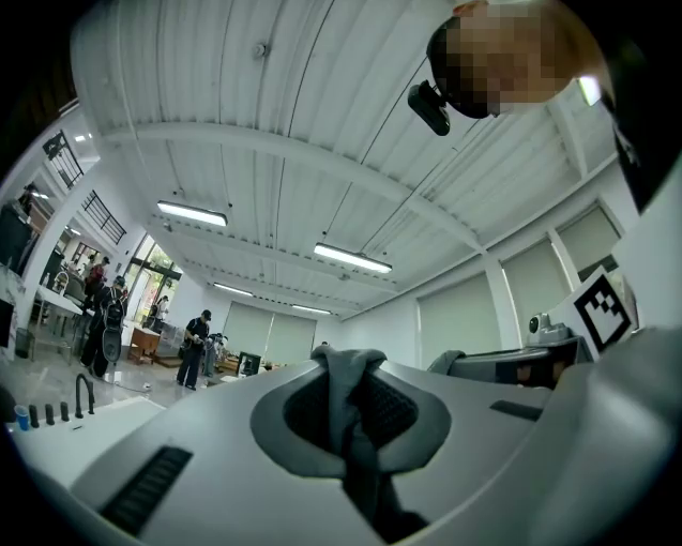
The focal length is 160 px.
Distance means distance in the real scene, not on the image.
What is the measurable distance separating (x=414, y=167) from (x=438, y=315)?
8.273ft

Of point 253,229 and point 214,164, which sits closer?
point 214,164

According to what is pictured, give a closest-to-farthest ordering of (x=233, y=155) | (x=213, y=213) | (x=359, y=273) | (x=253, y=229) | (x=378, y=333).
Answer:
(x=233, y=155), (x=213, y=213), (x=253, y=229), (x=359, y=273), (x=378, y=333)

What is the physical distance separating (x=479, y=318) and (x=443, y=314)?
0.68 m

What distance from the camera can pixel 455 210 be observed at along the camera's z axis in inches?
65.13

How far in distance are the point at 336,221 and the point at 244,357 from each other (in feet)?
9.33

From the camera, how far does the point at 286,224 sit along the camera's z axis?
226.0 cm

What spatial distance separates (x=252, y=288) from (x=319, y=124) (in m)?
4.14

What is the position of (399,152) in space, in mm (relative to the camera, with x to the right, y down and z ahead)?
(535, -1114, 1240)

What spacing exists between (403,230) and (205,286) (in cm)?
572.3

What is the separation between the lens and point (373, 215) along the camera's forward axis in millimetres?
1955

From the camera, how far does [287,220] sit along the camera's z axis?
2181 mm

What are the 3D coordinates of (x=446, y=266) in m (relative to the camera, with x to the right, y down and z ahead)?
(1.750, -0.119, 2.385)

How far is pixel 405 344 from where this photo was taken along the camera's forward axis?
120.68 inches

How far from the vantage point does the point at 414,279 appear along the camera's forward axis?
307.0cm

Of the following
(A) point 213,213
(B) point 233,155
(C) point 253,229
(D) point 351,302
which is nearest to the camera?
(B) point 233,155

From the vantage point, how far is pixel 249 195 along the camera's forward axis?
1.82 metres

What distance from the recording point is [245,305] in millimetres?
4994

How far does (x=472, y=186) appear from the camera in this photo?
133.4 centimetres

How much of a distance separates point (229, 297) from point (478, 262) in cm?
623.6

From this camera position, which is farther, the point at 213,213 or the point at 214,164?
the point at 213,213

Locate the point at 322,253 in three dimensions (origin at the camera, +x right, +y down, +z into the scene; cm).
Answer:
(-24.9, -27.1, 219.3)

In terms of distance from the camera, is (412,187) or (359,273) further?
(359,273)
